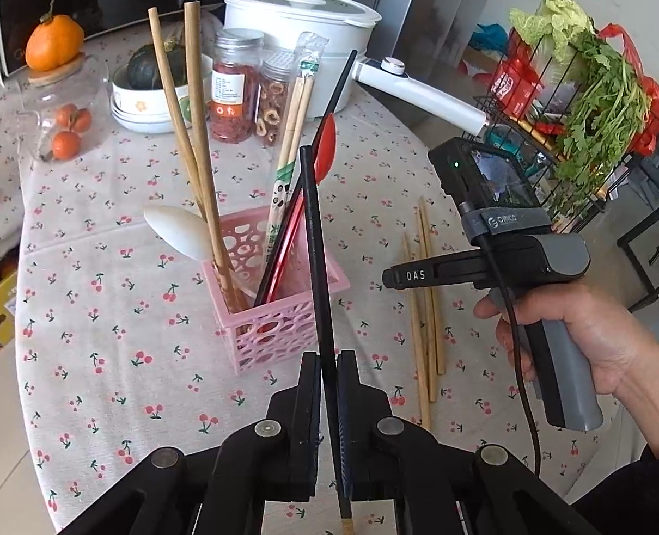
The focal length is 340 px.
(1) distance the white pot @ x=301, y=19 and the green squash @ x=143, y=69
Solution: The straight-line distance between the white pot @ x=301, y=19 and the green squash @ x=143, y=69 is 21.3 centimeters.
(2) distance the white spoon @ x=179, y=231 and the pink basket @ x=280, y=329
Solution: The straight-line distance between the white spoon @ x=179, y=231 and the pink basket @ x=280, y=329 is 8.9 centimeters.
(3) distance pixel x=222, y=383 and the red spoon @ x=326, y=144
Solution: The straight-line distance between pixel x=222, y=383 and the red spoon @ x=326, y=144 is 18.9 centimeters.
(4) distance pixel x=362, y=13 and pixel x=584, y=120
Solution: The straight-line distance between pixel x=362, y=13 and pixel x=584, y=120 is 34.2 centimeters.
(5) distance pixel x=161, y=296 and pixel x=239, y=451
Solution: The straight-line distance between pixel x=161, y=296 and pixel x=239, y=451 is 24.0 centimeters.
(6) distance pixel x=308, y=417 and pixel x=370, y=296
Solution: The straight-line distance between pixel x=308, y=417 and pixel x=370, y=296 is 24.2 centimeters.
